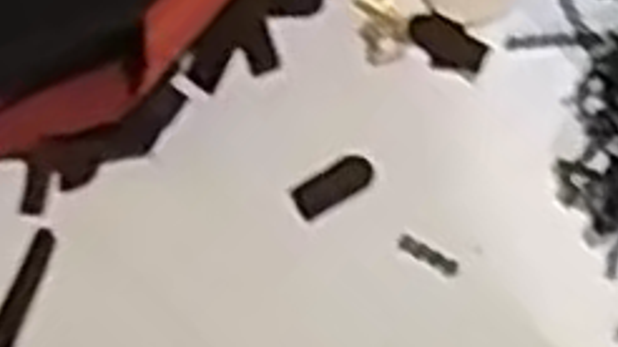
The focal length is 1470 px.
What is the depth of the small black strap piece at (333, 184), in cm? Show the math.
Opposite edges: (295, 209), (372, 163)
Actual size: about 2.9 cm
Size in the image = sqrt((372 - 295)^2 + (209 - 163)^2) = 90 px
Distance from the camera = focal length * actual size / size in the image = 1470 * 2.9 / 90 = 47.4 cm
